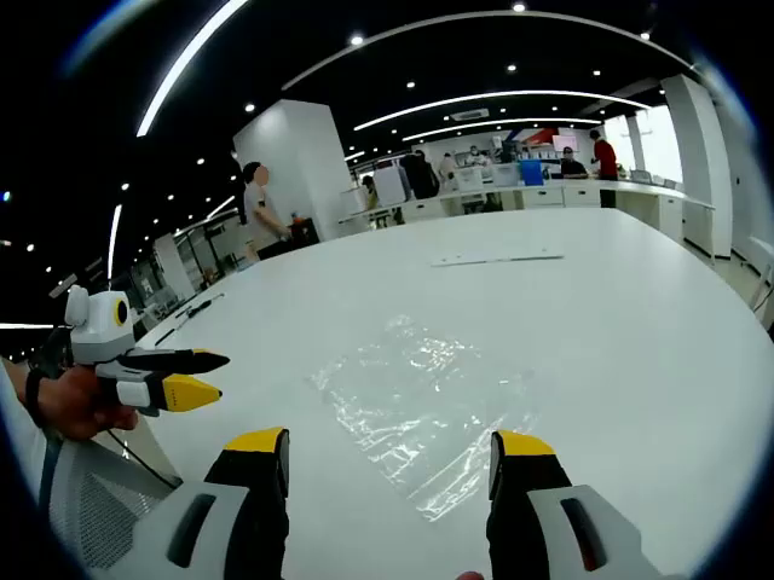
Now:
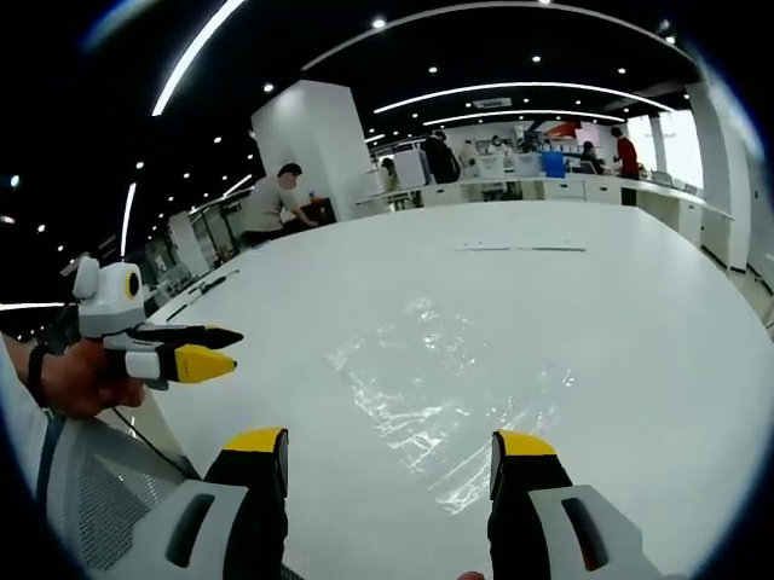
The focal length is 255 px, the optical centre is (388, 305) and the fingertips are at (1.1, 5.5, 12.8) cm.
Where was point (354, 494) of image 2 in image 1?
[339, 506]
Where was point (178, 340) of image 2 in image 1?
[165, 369]
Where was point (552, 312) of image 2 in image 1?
[530, 321]
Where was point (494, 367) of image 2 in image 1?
[472, 379]
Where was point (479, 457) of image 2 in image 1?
[455, 466]
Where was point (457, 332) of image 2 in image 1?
[436, 347]
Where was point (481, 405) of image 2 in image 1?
[459, 416]
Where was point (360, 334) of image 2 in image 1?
[342, 354]
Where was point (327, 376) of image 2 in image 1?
[309, 395]
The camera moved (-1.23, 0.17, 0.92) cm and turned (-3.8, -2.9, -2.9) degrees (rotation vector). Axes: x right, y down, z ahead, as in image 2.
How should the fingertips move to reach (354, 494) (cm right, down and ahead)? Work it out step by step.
Match in image 1: (339, 506)
Lens distortion: too large to triangulate
Depth ≈ 15.2 cm
Right of the camera ≈ -2.5 cm
Down from the camera ≈ 14.2 cm
From the fingertips = (right, down, depth) - fingertips = (-2.5, 14.2, 15.2) - (1.1, 5.5, 12.8) = (-3.6, 8.7, 2.4) cm
Would closing now pinch that exact spot? no
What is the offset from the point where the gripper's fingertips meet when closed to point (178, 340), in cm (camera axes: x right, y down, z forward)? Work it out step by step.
Match in image 1: (165, 369)
Lens distortion: too large to triangulate
Depth ≈ 19.6 cm
Right of the camera ≈ -21.8 cm
Down from the camera ≈ 3.6 cm
From the fingertips = (right, down, depth) - fingertips = (-21.8, 3.6, 19.6) - (1.1, 5.5, 12.8) = (-22.9, -1.9, 6.8) cm
Would closing now pinch that exact spot? no
